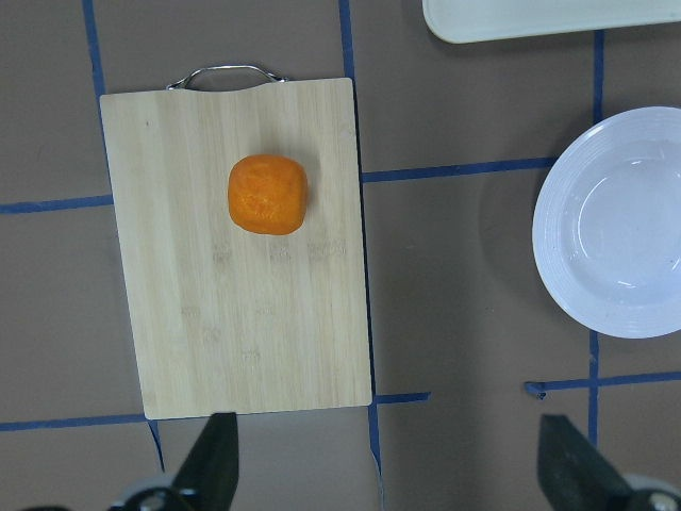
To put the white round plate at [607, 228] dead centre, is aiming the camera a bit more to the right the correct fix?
Yes.
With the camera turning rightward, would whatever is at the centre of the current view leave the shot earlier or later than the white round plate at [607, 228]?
Earlier.
